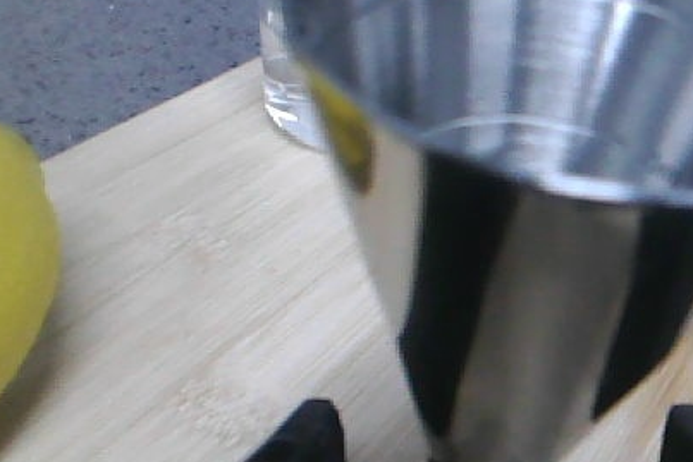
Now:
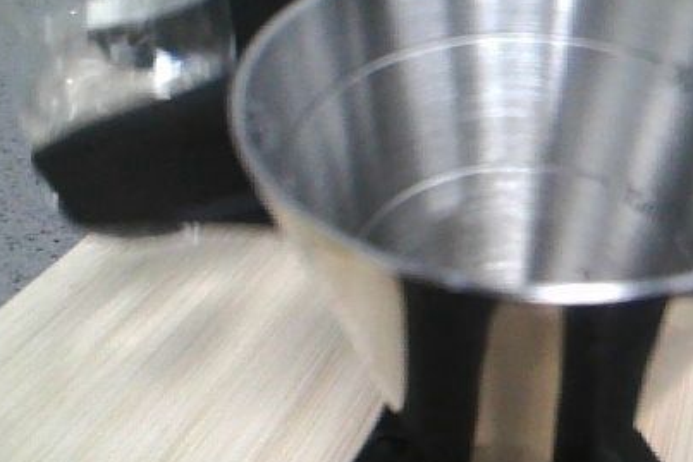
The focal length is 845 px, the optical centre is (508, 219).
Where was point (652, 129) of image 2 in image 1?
moved
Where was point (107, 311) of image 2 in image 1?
hidden
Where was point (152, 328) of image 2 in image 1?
hidden
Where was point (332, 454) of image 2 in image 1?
hidden
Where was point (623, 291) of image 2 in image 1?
moved
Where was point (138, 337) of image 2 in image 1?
hidden
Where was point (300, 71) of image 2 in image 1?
moved
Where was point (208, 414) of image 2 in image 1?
hidden
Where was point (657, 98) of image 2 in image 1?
moved
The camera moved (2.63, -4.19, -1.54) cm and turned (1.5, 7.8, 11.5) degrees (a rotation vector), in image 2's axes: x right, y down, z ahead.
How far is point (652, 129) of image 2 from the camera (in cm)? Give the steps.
Match in image 1: it moved, so can't triangulate
Depth ≈ 11.6 cm
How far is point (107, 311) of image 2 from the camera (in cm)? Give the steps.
Match in image 1: hidden, so can't triangulate
Depth ≈ 25.9 cm
